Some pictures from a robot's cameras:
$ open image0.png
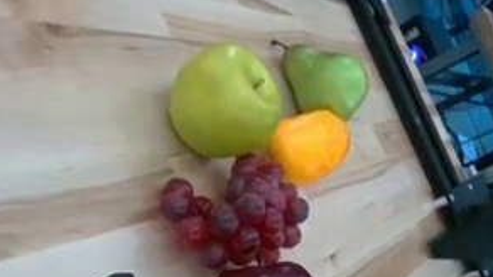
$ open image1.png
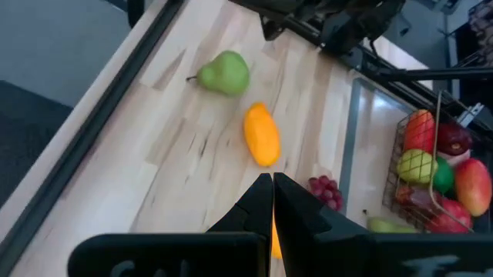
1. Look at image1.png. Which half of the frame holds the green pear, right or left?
Right
